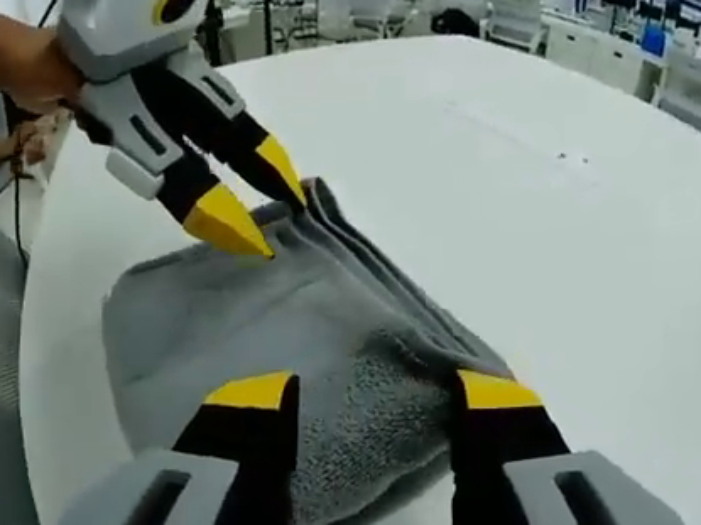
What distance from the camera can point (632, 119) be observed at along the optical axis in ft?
1.675

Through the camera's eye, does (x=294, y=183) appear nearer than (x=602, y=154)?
Yes

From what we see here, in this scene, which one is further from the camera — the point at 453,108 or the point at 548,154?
the point at 453,108

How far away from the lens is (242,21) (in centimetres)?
178.0

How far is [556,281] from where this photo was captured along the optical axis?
0.242 m

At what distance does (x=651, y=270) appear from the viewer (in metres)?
0.238

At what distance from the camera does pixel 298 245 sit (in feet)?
0.768

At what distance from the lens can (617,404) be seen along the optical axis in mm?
165

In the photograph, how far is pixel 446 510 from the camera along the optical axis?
14.0 cm

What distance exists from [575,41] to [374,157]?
2665 millimetres

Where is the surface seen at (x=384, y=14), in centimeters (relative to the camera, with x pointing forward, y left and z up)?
(287.6, -31.7, 240.5)

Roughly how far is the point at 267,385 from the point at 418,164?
31.4 centimetres

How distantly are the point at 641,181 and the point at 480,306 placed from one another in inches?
13.16

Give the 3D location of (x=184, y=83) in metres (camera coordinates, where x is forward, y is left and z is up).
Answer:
(0.183, 0.103, 0.106)

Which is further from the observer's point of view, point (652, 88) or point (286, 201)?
point (652, 88)

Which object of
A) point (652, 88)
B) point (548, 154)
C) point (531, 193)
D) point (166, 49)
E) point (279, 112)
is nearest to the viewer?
point (166, 49)

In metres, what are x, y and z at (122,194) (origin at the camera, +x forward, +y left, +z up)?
(0.343, 0.260, 0.069)

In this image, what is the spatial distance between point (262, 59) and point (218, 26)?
0.831ft

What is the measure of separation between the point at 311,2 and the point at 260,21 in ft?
1.232

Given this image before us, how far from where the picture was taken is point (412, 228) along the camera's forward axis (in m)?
0.290

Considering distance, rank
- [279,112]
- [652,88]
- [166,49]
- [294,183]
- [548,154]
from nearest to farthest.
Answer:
[166,49]
[294,183]
[548,154]
[279,112]
[652,88]

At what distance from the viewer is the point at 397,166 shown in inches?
14.28
